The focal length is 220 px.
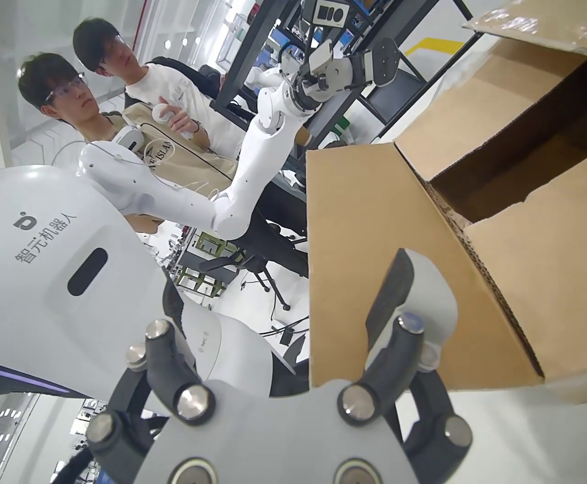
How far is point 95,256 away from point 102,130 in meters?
0.757

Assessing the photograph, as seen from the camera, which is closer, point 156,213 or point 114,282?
point 114,282

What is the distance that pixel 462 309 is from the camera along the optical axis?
13.9 centimetres

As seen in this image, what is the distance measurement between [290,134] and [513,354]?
468 millimetres

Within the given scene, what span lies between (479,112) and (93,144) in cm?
57.7

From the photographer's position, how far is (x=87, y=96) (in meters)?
0.667

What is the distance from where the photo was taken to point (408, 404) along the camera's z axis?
11.61 inches

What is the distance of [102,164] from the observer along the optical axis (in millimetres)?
393

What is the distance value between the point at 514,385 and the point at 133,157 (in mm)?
599

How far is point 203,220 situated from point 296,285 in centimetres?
130.2

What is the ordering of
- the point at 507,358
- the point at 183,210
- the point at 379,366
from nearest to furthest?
the point at 379,366, the point at 507,358, the point at 183,210

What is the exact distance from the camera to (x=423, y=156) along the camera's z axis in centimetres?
23.1

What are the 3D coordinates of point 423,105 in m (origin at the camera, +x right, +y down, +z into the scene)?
(0.336, -0.348, 0.508)

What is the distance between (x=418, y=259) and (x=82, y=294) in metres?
0.347

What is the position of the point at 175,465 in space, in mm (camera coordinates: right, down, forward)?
(-24, 47, 47)

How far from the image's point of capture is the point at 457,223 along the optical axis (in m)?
0.183

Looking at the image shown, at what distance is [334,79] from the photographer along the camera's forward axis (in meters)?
0.329

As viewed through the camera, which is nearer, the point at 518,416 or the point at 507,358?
the point at 507,358

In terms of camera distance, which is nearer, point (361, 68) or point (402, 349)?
point (402, 349)

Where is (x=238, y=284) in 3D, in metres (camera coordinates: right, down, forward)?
(-0.617, 0.492, 2.841)

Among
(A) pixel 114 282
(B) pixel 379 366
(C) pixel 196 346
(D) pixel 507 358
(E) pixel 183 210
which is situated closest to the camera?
(B) pixel 379 366

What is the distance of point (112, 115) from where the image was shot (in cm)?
77.6

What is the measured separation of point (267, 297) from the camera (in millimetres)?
2070
